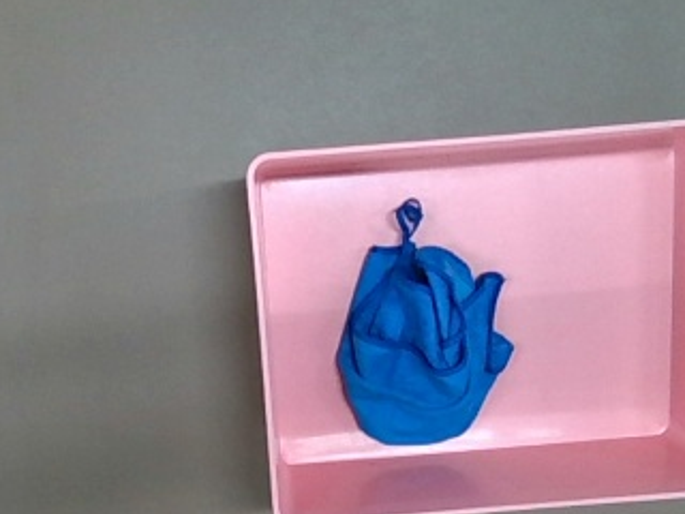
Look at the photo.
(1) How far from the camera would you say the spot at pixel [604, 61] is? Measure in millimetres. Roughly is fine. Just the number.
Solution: 623
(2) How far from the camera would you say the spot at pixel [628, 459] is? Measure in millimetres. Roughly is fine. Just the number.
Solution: 616
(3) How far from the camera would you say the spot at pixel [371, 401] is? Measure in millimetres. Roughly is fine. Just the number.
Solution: 614
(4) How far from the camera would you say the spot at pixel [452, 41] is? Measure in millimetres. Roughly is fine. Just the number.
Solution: 609
